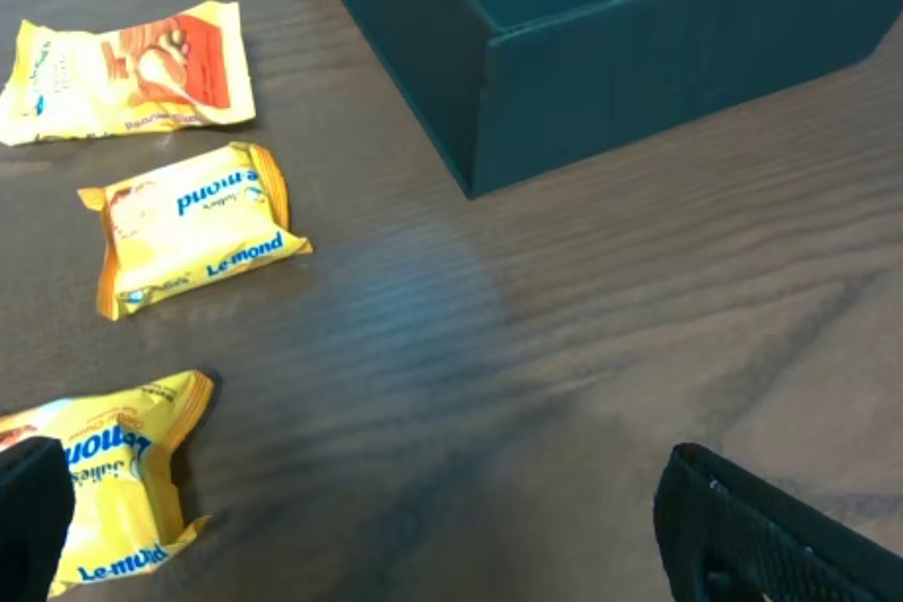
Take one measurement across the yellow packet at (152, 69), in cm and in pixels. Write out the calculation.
Real size ≈ 11.4 cm
Edges: (4, 86), (244, 60)
Size in pixels = sqrt((244 - 4)^2 + (86 - 60)^2) = 241 px
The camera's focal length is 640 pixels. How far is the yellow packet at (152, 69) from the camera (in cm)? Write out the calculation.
Distance from the camera = focal length * real size / size in pixels = 640 * 11.4 / 241 = 30.3 cm
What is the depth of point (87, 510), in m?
0.18
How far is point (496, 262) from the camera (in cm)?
24.3
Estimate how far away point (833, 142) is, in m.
0.27
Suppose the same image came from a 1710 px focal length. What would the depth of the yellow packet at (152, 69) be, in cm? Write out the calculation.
Distance from the camera = focal length * real size / size in pixels = 1710 * 11.4 / 241 = 80.9 cm
